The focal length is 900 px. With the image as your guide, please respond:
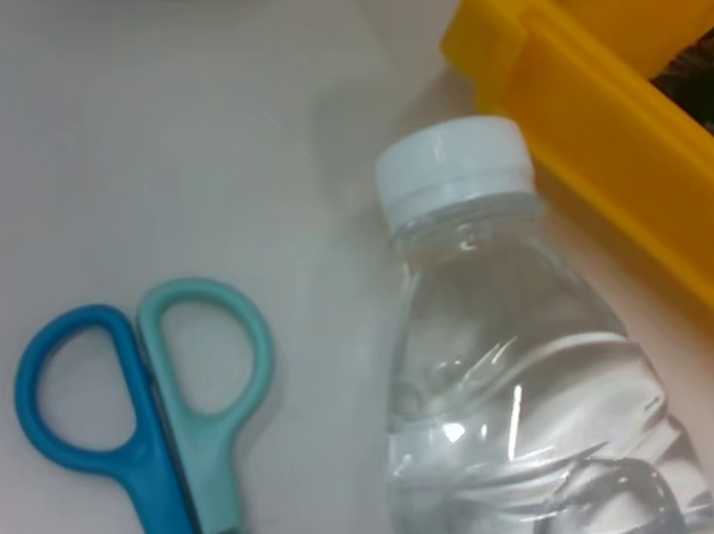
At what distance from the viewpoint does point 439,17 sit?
9.05 inches

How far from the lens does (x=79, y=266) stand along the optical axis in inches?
7.83

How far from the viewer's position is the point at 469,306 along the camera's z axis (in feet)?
0.584

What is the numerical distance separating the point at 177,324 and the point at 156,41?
0.226 feet

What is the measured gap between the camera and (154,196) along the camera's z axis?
8.09 inches

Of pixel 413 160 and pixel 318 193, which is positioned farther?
pixel 318 193

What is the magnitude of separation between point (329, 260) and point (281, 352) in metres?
0.024

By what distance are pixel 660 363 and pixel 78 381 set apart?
13.3 centimetres

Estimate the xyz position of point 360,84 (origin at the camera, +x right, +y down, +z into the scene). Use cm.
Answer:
(0.1, -4.5, 22.1)

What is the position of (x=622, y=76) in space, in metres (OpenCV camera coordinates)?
(0.051, -0.037, 0.174)

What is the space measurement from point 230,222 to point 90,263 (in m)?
0.032

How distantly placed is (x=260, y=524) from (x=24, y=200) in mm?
87

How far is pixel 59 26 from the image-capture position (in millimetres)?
212

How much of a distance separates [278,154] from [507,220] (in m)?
0.062

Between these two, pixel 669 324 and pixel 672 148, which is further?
pixel 669 324

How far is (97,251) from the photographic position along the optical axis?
20.0cm

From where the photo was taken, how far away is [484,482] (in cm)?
16.8

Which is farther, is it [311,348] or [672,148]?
[311,348]

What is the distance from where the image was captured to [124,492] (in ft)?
0.620

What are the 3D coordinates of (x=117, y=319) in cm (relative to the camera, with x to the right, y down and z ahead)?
(-5.1, 1.1, 19.3)

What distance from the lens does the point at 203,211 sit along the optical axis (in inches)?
8.13
